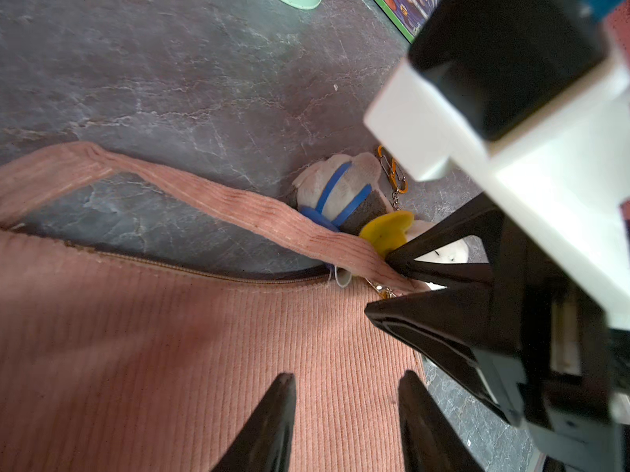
Q1. Left or right of the gripper: the strap located at (54, 181)?
A1. left

Q2. Specify the displacement of the fingertips to the yellow plush decoration located at (384, 230), resolved along the gripper's left-right, up-down and forward-back axes. (in centimeters)
A2. right by 2.4, up by 1.4, forward by 8.9

Q3. What's the depth to the strap located at (54, 181) in centimeters? Digits only.
A3. 12.6

